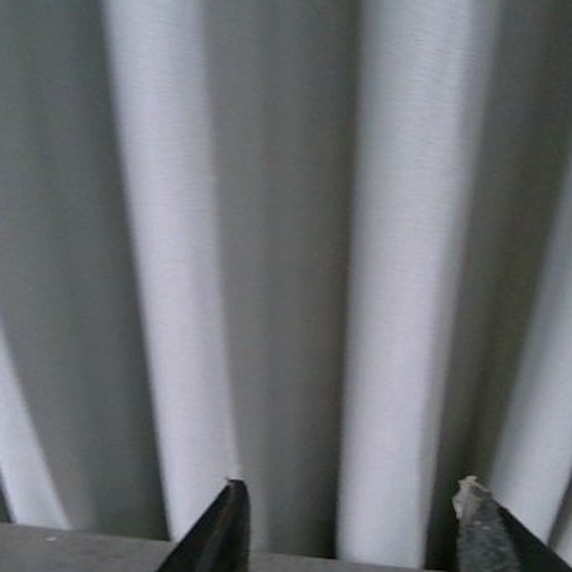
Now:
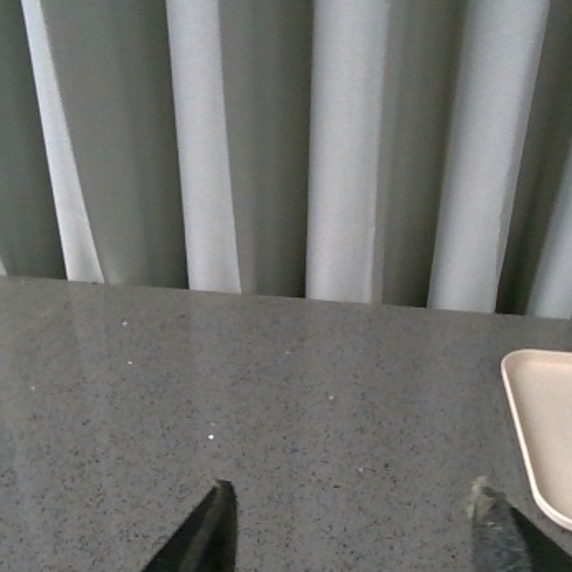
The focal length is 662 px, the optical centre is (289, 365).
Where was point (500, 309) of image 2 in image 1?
[436, 550]
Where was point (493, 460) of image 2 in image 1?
out of view
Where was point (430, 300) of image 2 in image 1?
[339, 538]
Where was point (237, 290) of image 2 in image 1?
[70, 525]
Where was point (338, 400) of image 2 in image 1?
out of view
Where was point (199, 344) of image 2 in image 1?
out of view
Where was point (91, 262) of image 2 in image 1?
out of view
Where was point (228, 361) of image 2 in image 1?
out of view
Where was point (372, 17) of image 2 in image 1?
[201, 197]
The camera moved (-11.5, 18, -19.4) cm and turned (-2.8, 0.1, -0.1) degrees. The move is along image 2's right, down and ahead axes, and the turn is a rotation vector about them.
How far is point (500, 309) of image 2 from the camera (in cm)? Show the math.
Same point in image 1: (436, 550)
Lens distortion: small
Corrected for the turn = (436, 550) rotated by (2.8, -0.1, 0.1) degrees = (433, 516)
Shift in y = 516 - 309 = 207 px
Pixels from centre = 516 - 365 = 151 px
Depth = (focal length * move down - pixels from centre * move ahead) / shift = (662 * 18 - 151 * (-19.4)) / 207 = (11916 - (-2929.4)) / 207 = 14845.4 / 207 = 71.7 cm
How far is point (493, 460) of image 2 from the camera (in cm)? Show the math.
Same point in image 1: out of view, so can't triangulate
Depth: about 47.9 cm
